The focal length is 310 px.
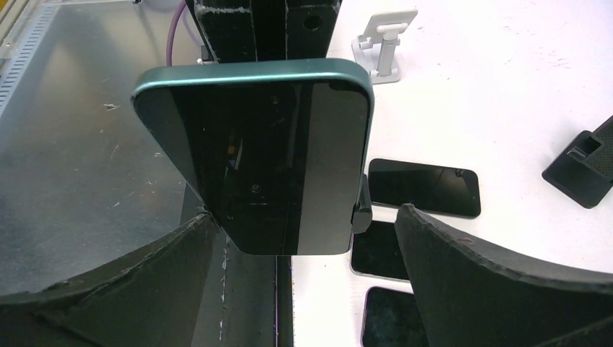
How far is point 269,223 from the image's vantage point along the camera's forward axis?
6.58 inches

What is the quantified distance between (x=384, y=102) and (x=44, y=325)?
1.651ft

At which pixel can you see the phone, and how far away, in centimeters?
(260,155), 12.3 centimeters

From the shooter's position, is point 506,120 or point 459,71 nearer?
point 506,120

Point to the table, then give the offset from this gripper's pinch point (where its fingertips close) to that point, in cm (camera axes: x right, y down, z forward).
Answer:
(506, 87), offset (33.2, -16.5, 36.3)

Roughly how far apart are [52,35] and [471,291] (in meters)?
0.834

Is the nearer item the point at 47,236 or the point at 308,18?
the point at 308,18

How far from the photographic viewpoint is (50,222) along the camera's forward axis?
1.403 ft

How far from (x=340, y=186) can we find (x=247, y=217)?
0.053 m

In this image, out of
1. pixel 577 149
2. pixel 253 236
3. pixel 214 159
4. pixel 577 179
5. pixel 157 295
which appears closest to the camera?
pixel 157 295

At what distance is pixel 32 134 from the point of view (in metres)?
0.500

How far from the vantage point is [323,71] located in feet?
0.305

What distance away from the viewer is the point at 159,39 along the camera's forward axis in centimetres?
60.2

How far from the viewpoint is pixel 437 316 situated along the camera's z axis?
8.2cm

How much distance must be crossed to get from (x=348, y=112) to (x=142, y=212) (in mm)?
410

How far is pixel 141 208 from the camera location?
0.432 metres

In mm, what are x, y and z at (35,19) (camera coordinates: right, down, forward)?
(-560, -323, 638)

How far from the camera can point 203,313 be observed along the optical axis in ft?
0.373

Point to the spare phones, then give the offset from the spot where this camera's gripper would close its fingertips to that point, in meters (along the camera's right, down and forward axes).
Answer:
(423, 186), offset (0.160, -0.003, 0.277)

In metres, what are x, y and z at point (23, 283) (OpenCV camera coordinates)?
(-0.357, 0.134, 0.390)
